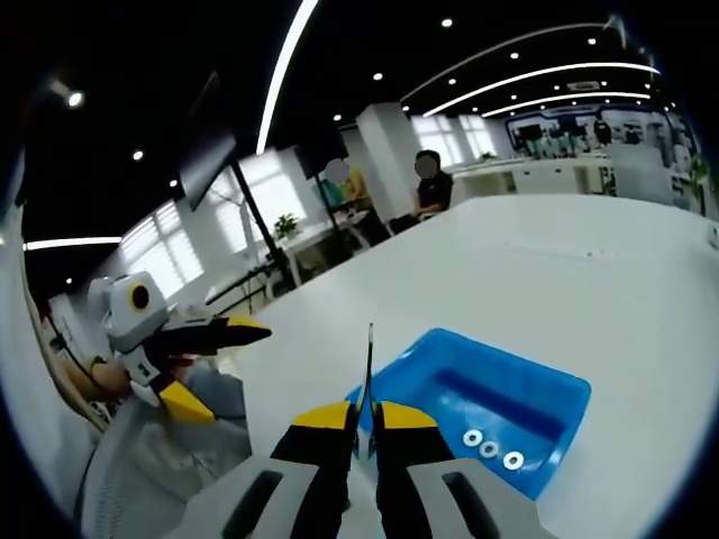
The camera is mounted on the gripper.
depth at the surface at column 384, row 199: 445 cm
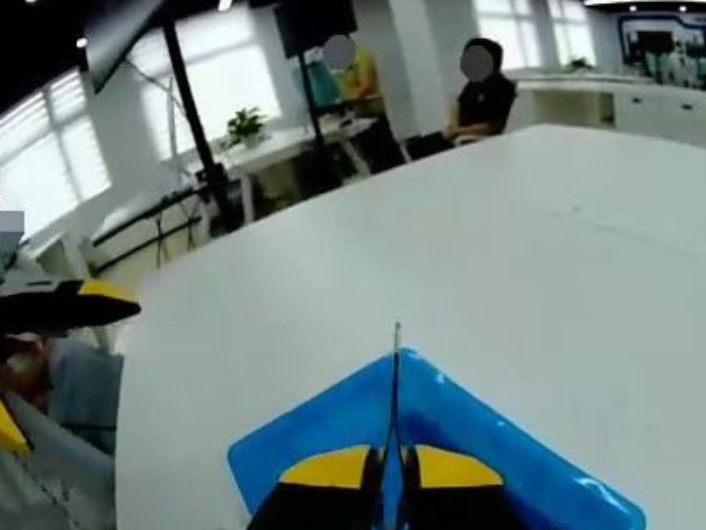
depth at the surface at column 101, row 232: 69 cm
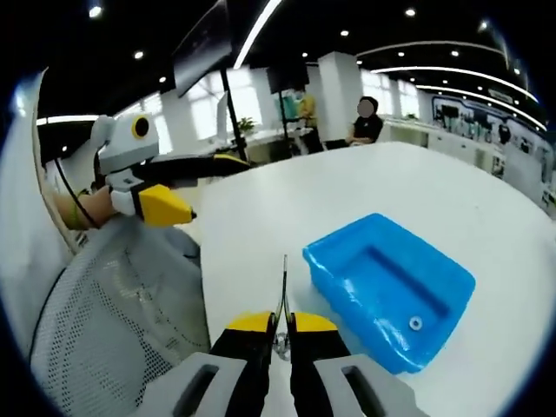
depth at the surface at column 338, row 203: 37 cm
